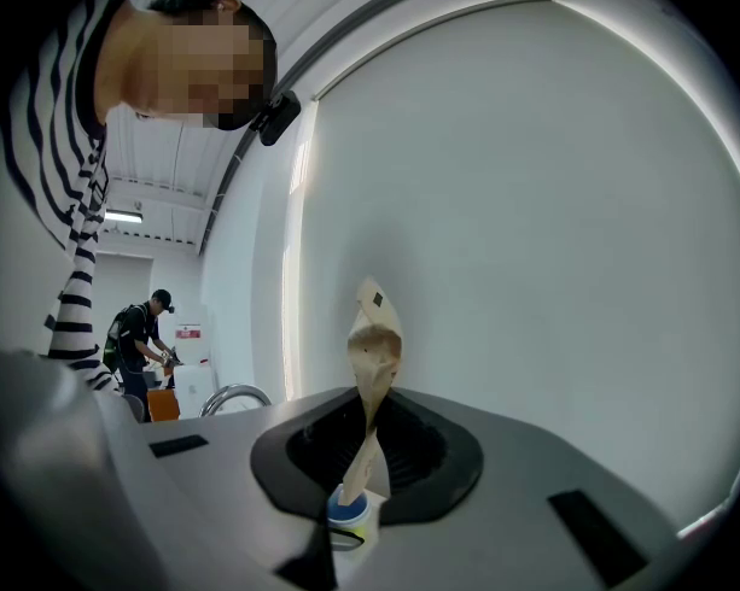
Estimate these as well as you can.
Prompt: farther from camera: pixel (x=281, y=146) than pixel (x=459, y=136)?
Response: yes

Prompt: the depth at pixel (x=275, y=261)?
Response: 23.3 inches

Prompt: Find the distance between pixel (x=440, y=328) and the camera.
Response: 12.9 inches

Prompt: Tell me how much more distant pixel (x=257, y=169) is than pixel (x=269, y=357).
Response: 6.2 inches

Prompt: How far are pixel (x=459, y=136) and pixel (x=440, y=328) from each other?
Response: 17.1 inches

